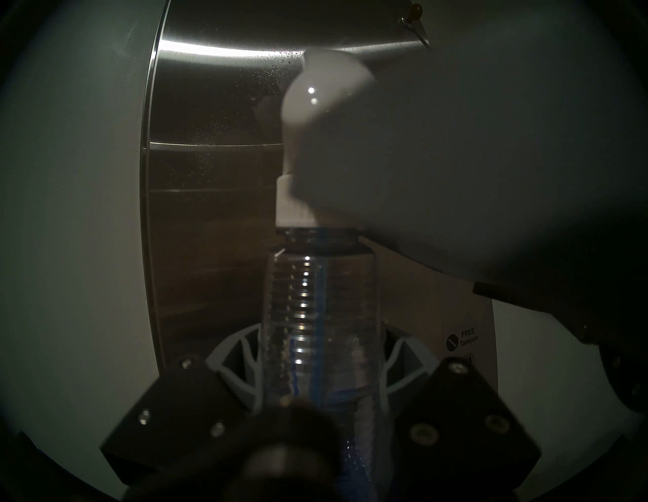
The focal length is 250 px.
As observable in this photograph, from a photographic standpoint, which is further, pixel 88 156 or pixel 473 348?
pixel 473 348

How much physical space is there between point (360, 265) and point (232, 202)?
0.372ft

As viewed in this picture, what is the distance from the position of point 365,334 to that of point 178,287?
123mm

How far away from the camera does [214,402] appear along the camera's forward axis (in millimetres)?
63

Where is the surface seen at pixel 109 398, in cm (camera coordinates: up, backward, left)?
(-12.2, -16.4, 17.8)

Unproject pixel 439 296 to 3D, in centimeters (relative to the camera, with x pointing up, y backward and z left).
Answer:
(-4.1, -22.2, -10.8)

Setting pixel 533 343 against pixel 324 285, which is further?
pixel 533 343

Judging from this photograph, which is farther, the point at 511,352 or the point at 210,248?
the point at 511,352

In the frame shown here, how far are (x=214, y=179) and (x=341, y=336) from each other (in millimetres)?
138

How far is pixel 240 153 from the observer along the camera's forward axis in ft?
0.560

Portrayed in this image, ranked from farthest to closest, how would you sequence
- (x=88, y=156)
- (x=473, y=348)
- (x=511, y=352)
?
(x=511, y=352), (x=473, y=348), (x=88, y=156)

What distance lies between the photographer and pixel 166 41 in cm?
15.6

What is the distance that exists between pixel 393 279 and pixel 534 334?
1.204ft

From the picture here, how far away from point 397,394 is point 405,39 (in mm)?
353

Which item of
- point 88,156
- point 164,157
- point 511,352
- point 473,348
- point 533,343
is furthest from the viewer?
point 533,343

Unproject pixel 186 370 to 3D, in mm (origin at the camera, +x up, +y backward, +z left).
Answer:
(-39, -76, 45)

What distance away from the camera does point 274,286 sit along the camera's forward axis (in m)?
0.092

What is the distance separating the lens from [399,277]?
0.682ft

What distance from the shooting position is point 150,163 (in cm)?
14.8

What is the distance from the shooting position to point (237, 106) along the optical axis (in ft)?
0.567

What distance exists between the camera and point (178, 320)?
0.146 m

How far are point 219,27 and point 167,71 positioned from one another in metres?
0.066

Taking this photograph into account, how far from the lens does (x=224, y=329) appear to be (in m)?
0.156
